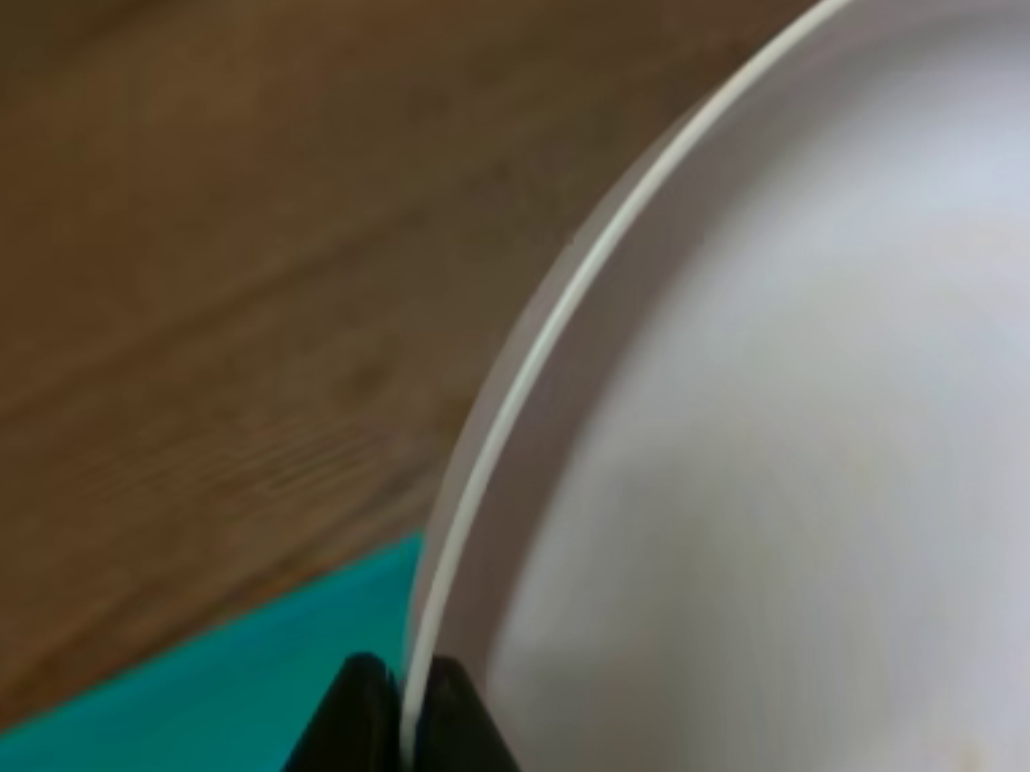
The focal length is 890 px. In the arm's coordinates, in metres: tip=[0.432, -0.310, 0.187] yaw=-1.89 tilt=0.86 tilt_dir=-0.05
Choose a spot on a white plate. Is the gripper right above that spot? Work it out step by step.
White plate: pixel (890, 441)
Spot straight below the gripper: (582, 715)
Offset right in the picture ≈ 0.057 m
Offset up in the picture ≈ 0.031 m
Picture right, in the arm's axes = (cos(yaw), sin(yaw)) = (cos(-1.89), sin(-1.89)) = (-0.314, -0.949)
Picture up, in the arm's axes = (-sin(yaw), cos(yaw)) = (0.949, -0.314)
Move = offset right × picture right + offset up × picture up = 0.057 × (-0.314, -0.949) + 0.031 × (0.949, -0.314) = (0.012, -0.064) m
New position = tip + move = (0.432, -0.310) + (0.012, -0.064) = (0.444, -0.374) m
Distance to move = √(0.012² + (-0.064)²) = 0.065 m
Lined up (within 0.02 m)? 0.065 ≥ 0.02, so no
